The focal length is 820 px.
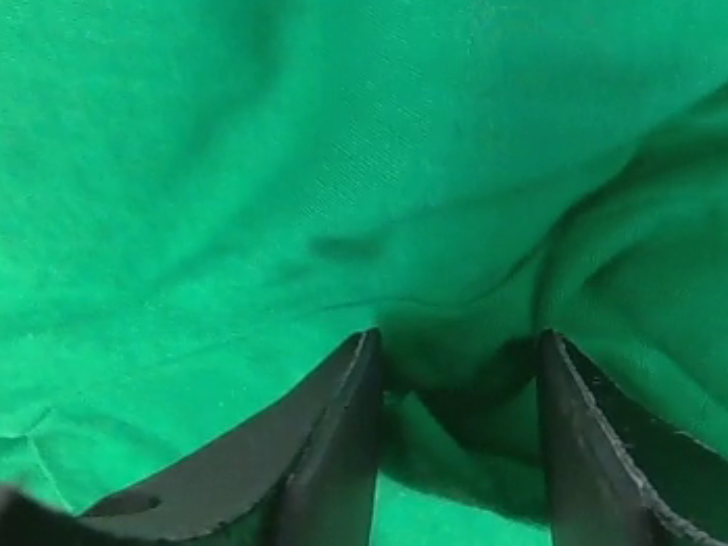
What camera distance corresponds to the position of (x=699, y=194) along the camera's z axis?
0.12 m

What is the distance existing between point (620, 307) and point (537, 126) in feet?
0.12

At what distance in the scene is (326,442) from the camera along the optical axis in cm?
9.6

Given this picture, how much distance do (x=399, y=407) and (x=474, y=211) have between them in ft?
0.15

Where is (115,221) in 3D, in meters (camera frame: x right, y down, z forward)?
(-0.045, -0.009, 0.157)

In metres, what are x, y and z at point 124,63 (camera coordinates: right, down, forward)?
(-0.039, -0.034, 0.139)

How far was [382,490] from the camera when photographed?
0.17 meters

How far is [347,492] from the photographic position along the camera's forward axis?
0.366 ft

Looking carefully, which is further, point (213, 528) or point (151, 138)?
point (151, 138)

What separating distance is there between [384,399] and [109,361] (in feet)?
0.20

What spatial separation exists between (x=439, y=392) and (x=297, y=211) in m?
0.04

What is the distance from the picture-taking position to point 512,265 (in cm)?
13.8

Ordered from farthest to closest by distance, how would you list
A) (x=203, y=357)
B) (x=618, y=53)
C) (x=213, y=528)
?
(x=203, y=357), (x=618, y=53), (x=213, y=528)

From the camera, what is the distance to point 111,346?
177 mm

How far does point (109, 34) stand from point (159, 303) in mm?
53

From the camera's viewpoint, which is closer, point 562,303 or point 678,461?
point 678,461

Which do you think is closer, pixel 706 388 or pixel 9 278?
pixel 706 388

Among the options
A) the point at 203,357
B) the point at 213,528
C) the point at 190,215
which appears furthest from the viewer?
the point at 203,357

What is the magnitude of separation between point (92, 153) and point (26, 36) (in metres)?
0.02

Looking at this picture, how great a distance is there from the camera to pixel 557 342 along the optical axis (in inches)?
5.21

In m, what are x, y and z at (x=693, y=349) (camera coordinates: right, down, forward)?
(0.054, 0.012, 0.129)

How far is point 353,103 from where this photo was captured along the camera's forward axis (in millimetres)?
127

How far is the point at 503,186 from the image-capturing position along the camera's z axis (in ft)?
0.41
